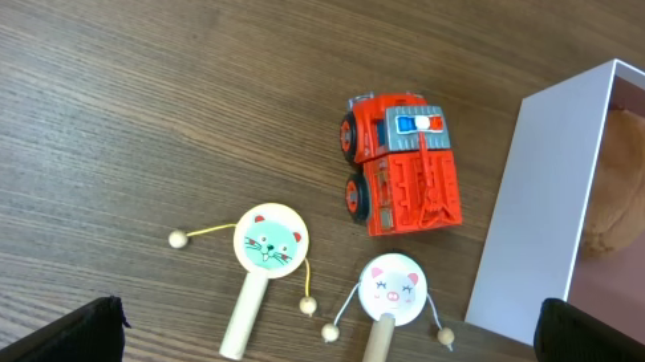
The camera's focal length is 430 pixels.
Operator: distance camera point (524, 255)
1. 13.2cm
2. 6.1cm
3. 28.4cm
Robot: 3. 28.4cm
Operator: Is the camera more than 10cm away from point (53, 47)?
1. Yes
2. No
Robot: 1. Yes
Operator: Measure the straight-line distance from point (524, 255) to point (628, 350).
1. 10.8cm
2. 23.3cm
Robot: 2. 23.3cm
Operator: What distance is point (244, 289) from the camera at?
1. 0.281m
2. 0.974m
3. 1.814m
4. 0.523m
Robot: 1. 0.281m
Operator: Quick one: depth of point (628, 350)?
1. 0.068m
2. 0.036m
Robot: 1. 0.068m
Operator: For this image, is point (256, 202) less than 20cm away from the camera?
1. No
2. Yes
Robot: 1. No
